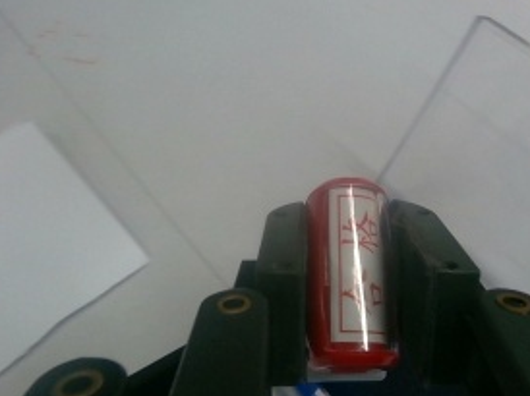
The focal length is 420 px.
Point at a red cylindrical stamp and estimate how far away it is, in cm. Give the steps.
Pixel: (349, 296)
Edge pixels: (340, 178), (354, 371)
Apparent size = √((354 − 340)² + (371 − 178)²) = 194 px
Physical size ≈ 4.2 cm
Depth = focal length × physical size ÷ apparent size = 420 × 4.2 ÷ 194 = 9.1 cm
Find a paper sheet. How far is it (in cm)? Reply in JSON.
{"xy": [20, 248], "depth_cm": 18.6}
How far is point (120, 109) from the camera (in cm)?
23.4
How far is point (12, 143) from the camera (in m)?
0.208
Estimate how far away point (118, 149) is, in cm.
22.0
